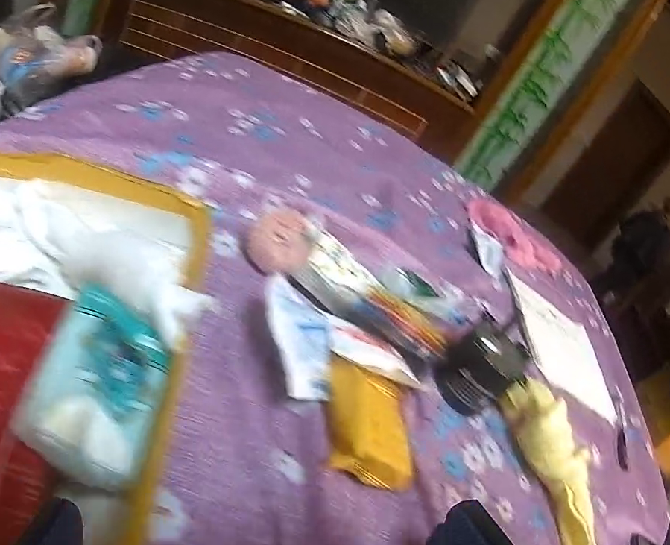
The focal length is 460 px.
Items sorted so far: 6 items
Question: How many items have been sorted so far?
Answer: 6 items

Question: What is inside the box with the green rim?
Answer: The box's rim is yellow, not green; it holds white, teal and red items.

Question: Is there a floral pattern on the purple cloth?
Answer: Yes, it has flowers.

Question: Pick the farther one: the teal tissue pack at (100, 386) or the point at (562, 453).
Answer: The point at (562, 453).

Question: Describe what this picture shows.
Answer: A purple floral cloth is spread out with assorted small items on it, including a yellow packet, a dark round object and a white sheet, beside a yellow-edged box holding white, teal and red items.

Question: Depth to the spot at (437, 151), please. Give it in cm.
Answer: ~139.4cm.

